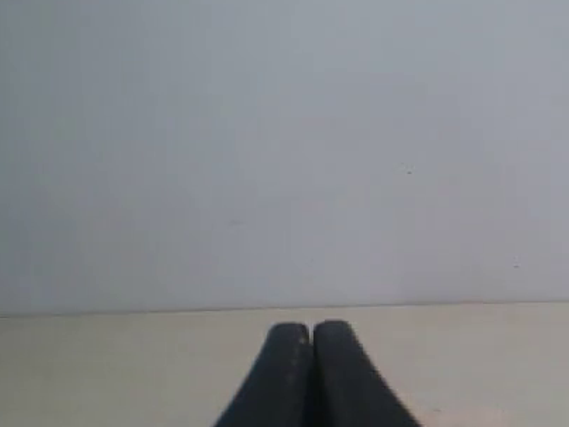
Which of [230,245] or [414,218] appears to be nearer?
[414,218]

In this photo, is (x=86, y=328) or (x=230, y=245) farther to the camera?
(x=86, y=328)

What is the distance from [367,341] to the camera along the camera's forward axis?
2.547ft

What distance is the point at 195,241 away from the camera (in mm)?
901

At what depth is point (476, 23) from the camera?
2.138 feet

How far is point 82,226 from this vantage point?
962 mm

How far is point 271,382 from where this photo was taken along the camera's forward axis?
0.313 ft

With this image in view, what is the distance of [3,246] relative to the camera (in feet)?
3.394

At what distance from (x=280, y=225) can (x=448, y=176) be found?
0.216 meters

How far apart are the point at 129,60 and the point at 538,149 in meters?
0.468

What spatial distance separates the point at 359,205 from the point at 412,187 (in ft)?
0.223

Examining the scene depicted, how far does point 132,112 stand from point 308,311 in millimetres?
326

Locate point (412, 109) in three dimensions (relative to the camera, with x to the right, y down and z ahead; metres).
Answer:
(0.133, -0.108, 0.713)

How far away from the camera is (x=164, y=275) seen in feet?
3.106

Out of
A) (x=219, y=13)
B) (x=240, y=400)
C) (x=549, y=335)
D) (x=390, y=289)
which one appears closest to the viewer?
(x=240, y=400)

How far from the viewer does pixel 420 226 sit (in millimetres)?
770

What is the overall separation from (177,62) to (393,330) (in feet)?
1.275

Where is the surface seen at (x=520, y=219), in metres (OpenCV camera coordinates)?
(0.246, 0.006, 0.723)

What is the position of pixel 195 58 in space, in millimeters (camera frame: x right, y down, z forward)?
(-100, -175, 782)

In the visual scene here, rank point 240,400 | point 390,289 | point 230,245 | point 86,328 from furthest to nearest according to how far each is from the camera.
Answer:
1. point 86,328
2. point 230,245
3. point 390,289
4. point 240,400

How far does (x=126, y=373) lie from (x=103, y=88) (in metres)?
0.346

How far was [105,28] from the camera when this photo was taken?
31.83 inches
